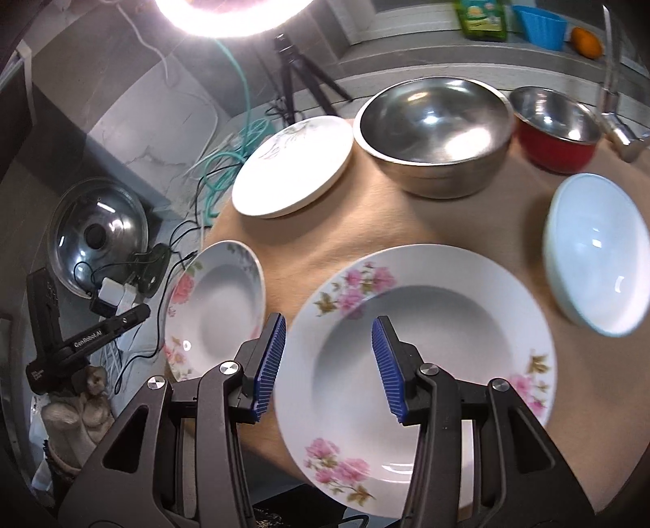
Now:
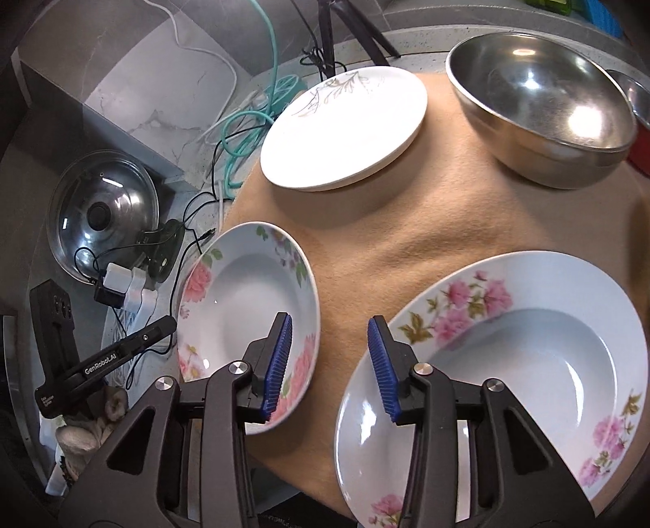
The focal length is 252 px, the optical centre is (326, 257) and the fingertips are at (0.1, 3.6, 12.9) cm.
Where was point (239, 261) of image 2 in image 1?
[215, 271]
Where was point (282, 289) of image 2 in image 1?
[245, 289]
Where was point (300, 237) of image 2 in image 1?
[259, 252]
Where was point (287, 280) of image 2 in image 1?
[248, 281]
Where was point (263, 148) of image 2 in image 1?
[235, 185]
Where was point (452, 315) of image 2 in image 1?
[350, 293]
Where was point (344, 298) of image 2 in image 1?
[286, 292]
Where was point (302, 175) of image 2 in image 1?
[261, 203]
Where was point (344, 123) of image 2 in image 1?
[296, 164]
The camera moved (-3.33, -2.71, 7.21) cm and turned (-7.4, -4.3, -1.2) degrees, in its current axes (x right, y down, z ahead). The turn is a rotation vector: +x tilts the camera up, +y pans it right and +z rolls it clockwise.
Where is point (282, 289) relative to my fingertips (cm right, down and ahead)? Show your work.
Same point in image 1: (245, 289)
Lens distortion: small
With the camera's turn undone = (245, 289) rotated by (7.4, 4.3, 1.2) degrees = (266, 254)
Shift in y = 254 - 289 = -35 px
Pixels from centre = 254 - 257 = -3 px
Depth = (focal length * move down - pixels from centre * move ahead) / shift = (252 * (-2.71) - (-3) * 7.21) / (-35) = (-682.92 - (-21.63)) / (-35) = -661.29 / (-35) = 18.9 cm
Right of the camera = (x - centre x) * depth / focal length = (282 - 326) * 18.9 / 252 = -3.3 cm
Down from the camera = (y - centre y) * depth / focal length = (289 - 257) * 18.9 / 252 = 2.4 cm
Offset = (right, down, depth) - fingertips = (-3.3, 2.4, 18.9) - (0.1, 3.6, 12.9) = (-3.4, -1.2, 6.0) cm
Would the fingertips close on that exact spot? no
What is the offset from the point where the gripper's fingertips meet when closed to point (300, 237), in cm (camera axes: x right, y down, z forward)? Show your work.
Same point in image 1: (259, 252)
Lens distortion: too large to triangulate
Estimated depth ≈ 21.8 cm
Right of the camera = (x - centre x) * depth / focal length = (300 - 326) * 21.8 / 252 = -2.2 cm
Down from the camera = (y - centre y) * depth / focal length = (237 - 257) * 21.8 / 252 = -1.7 cm
Offset = (right, down, depth) - fingertips = (-2.2, -1.7, 21.8) - (0.1, 3.6, 12.9) = (-2.3, -5.3, 8.9) cm
Would the fingertips close on that exact spot? no
